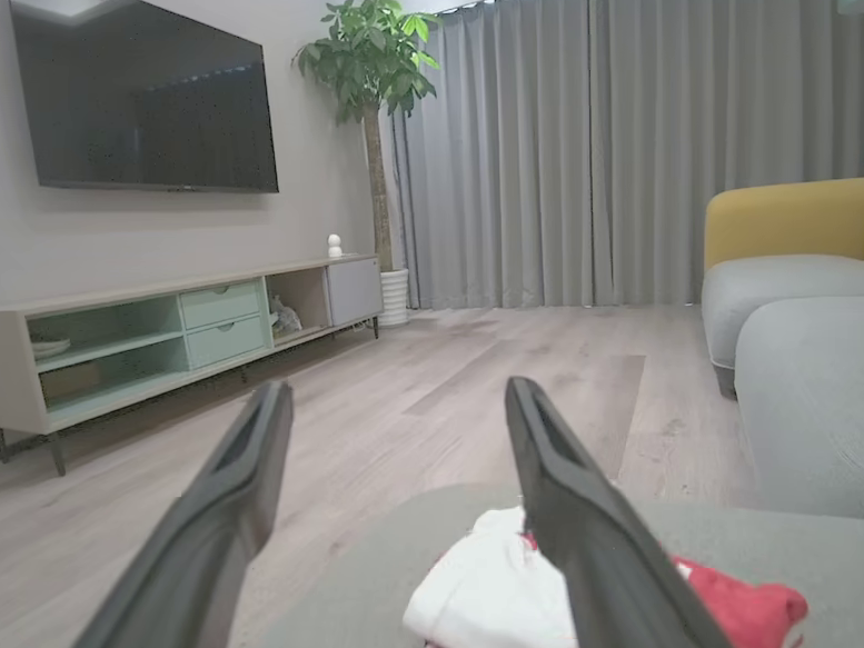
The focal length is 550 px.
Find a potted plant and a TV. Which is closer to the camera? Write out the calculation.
Potted plant: pixel (367, 59), depth ~ 303.1 cm
TV: pixel (145, 81), depth ~ 209.1 cm
Compare the depths: 209.1 < 303.1
Closer: TV
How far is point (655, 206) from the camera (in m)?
3.35
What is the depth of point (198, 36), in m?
2.31
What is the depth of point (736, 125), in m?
3.08
